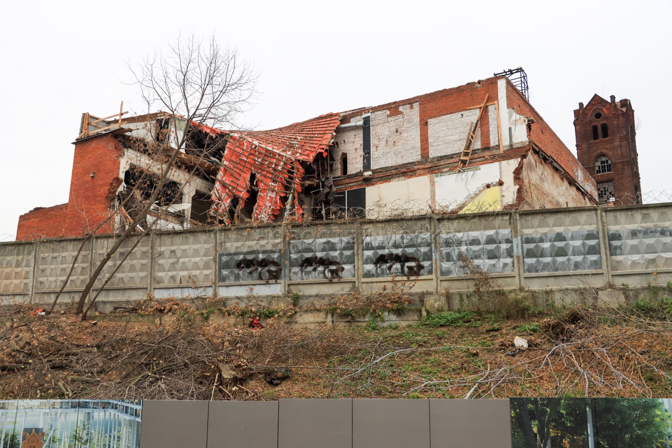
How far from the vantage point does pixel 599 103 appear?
2180 inches

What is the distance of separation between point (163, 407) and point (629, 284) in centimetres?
888

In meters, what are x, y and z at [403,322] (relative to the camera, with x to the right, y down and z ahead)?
(1.37, 2.01, 11.56)

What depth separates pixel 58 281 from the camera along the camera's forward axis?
14.2m

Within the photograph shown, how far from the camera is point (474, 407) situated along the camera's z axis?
5.79 metres

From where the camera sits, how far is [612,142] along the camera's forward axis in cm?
5266

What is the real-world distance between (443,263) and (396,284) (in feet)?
3.51

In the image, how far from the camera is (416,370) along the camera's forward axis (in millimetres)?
8719

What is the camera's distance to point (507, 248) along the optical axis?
38.3ft

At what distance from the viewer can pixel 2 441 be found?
6383 mm

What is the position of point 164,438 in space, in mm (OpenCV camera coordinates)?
(-1914, 2397, 6340)

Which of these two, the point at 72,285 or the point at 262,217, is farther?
the point at 262,217

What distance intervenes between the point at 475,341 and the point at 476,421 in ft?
14.0

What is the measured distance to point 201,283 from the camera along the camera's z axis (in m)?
13.1

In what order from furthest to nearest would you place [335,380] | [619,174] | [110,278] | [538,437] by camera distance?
[619,174]
[110,278]
[335,380]
[538,437]

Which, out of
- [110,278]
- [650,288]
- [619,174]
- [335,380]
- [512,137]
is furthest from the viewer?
[619,174]

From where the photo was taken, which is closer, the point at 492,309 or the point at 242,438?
the point at 242,438

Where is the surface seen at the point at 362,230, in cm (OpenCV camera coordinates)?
(58, 15, 1245)

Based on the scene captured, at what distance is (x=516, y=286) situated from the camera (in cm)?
1148

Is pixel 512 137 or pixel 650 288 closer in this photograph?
pixel 650 288

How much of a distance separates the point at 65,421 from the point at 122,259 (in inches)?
312

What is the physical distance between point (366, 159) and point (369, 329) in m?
12.4

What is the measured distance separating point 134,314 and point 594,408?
10.2 m
